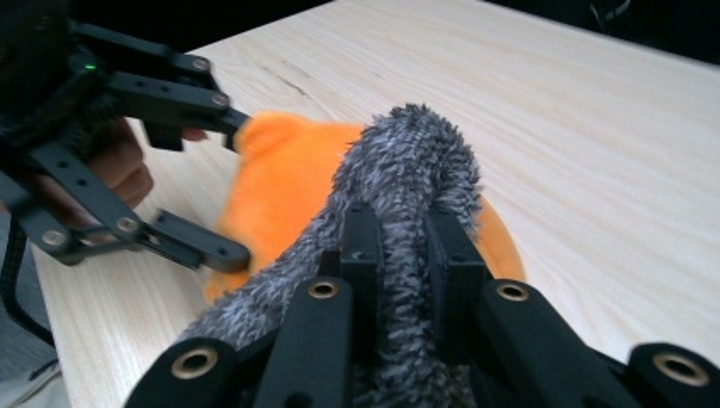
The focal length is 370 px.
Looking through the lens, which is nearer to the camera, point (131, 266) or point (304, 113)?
point (131, 266)

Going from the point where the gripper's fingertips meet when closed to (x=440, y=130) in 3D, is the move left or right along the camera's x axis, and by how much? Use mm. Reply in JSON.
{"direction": "right", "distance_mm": 19}

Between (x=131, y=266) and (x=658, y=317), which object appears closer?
(x=658, y=317)

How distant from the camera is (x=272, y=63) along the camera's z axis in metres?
0.44

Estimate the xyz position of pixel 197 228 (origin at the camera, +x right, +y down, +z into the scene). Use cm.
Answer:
(-6.2, 1.0, 14.2)

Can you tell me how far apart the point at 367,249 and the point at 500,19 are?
520 millimetres

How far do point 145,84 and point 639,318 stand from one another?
0.921ft

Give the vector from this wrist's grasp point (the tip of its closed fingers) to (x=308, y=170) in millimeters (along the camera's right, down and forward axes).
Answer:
(-28, -19, 22)

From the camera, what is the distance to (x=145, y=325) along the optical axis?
0.22 meters

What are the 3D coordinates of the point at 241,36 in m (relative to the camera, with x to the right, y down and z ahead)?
(-0.159, -0.226, 0.497)

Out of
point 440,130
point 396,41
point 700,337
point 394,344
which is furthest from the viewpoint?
point 396,41

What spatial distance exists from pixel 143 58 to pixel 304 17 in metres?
0.41

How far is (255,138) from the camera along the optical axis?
0.516 feet

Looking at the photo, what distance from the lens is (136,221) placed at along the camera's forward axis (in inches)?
5.38

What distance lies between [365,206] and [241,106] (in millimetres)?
323

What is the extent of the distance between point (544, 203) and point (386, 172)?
0.21m

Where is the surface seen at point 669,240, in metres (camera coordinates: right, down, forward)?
(0.203, 0.024, 0.239)

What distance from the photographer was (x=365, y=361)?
77 millimetres

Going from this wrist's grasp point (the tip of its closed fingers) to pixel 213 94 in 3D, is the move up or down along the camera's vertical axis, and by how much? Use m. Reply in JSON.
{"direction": "up", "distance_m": 0.057}

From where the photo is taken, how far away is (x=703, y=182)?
27.2 cm

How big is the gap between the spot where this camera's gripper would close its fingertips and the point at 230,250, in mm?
67

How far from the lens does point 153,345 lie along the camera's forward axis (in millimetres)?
209

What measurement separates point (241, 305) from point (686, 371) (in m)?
0.09

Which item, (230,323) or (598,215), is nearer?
(230,323)

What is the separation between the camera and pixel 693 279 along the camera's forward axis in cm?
21.9

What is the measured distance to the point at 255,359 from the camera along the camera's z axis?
6.5 centimetres

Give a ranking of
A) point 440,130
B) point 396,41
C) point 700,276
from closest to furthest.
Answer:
point 440,130 < point 700,276 < point 396,41
